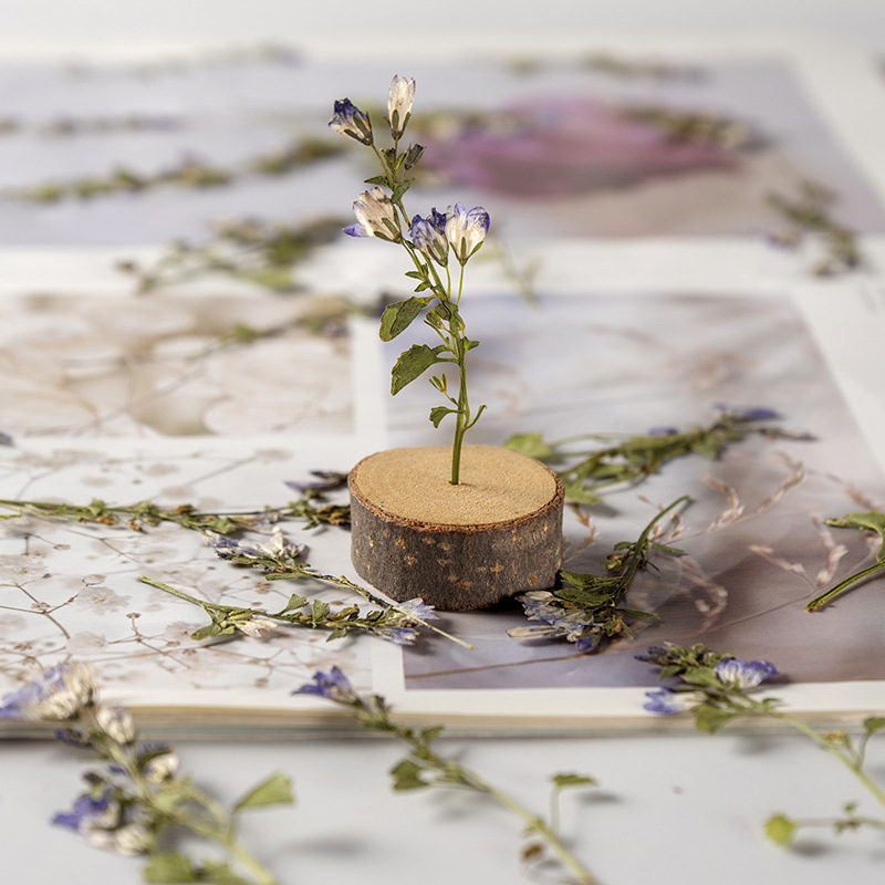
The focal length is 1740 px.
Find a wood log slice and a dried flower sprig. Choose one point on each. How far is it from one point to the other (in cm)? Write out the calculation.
Wood log slice: pixel (455, 526), depth: about 34.8 cm
Dried flower sprig: pixel (422, 254), depth: about 35.4 cm
Gap across the image: about 5.5 cm
Depth gap = 35.4 - 34.8 = 0.6 cm
Total distance = sqrt(gap across the image^2 + depth gap^2) = sqrt(5.5^2 + 0.6^2) = 5.5 cm
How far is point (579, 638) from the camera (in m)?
0.352
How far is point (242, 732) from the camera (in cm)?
33.0
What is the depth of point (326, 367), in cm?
49.2
